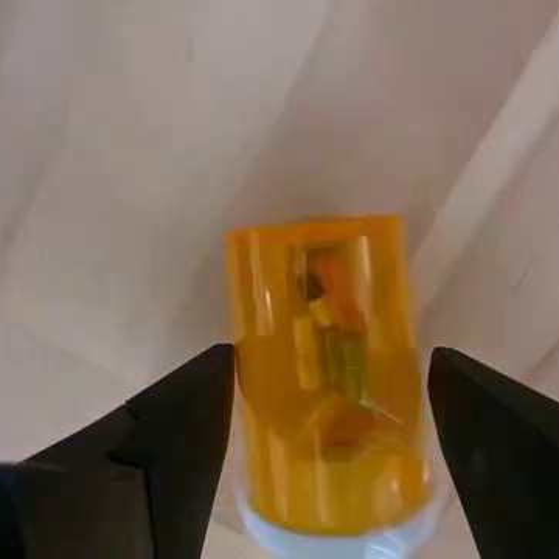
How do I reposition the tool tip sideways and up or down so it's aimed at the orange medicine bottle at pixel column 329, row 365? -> I'd say 0.2 cm to the left and 0.5 cm up.
